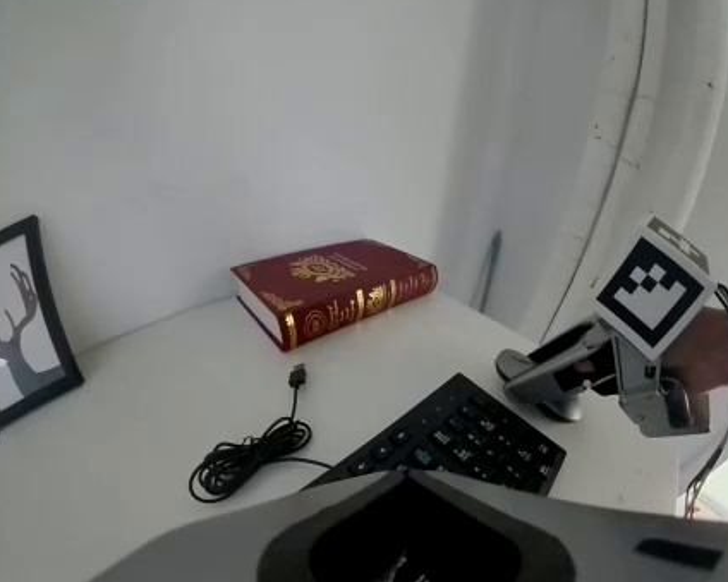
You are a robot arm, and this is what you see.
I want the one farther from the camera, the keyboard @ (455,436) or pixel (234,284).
Pixel (234,284)

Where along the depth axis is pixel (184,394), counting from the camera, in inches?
8.7in

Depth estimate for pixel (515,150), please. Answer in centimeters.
72.7cm

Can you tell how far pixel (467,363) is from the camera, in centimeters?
27.6cm

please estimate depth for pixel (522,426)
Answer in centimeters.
17.8cm

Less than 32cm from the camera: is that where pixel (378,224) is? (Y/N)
N

